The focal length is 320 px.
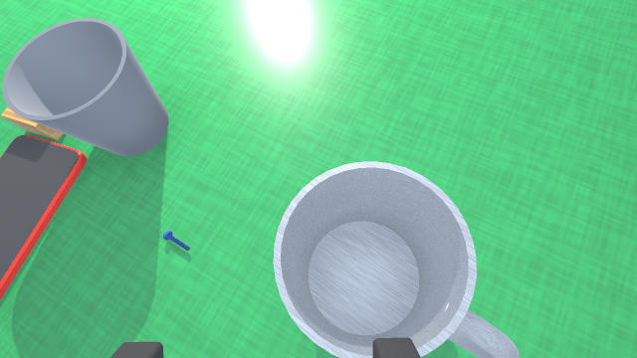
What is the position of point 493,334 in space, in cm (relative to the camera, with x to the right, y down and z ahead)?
(6.8, 6.1, 12.7)

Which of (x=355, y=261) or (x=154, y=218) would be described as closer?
(x=355, y=261)

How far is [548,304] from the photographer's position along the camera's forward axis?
8.10 inches

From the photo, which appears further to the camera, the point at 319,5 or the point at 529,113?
the point at 319,5

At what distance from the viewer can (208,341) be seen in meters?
0.216

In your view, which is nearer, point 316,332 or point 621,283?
point 316,332

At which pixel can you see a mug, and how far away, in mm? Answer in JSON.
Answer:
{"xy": [380, 265], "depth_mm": 220}

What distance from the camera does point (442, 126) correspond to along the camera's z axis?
0.849ft

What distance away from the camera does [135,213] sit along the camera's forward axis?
25.5cm

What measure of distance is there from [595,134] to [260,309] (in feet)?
0.914

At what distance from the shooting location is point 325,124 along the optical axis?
26.9 cm

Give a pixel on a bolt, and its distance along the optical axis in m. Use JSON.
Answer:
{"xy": [175, 240], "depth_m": 0.239}

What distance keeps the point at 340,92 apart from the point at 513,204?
0.520 feet

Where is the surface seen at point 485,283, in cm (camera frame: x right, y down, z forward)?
(11.0, 6.9, 21.3)

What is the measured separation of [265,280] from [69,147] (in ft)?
0.674

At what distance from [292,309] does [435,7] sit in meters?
0.304

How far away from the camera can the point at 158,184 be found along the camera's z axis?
262 millimetres

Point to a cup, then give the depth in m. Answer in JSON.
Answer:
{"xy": [78, 77], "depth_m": 0.256}

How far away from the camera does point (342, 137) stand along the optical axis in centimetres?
26.3

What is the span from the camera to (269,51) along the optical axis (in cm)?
30.4
